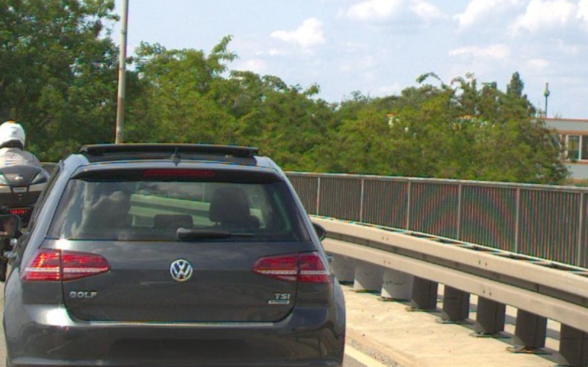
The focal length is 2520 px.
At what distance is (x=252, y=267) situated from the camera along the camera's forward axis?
38.6 ft

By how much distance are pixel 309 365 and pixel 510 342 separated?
21.1 ft

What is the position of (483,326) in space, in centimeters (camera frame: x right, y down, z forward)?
(146, 110, 1944)

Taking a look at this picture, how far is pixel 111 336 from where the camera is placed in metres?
11.7

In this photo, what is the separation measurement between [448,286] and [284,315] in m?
9.21

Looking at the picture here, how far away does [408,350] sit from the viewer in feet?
58.5

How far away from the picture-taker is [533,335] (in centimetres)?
1892

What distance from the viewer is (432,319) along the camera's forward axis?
20.3 m

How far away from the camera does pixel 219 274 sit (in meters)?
11.7

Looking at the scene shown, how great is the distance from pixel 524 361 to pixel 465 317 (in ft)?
9.40

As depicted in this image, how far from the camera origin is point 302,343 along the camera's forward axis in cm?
1183

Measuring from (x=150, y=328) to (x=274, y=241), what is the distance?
74 cm

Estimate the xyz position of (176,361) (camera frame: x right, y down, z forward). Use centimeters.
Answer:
(-55, 82, 1171)

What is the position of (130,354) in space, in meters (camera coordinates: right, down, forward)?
(-0.76, 0.79, 11.72)

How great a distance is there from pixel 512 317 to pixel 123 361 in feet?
22.8

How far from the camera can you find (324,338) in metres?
11.9

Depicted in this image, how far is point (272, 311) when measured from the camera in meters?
11.8
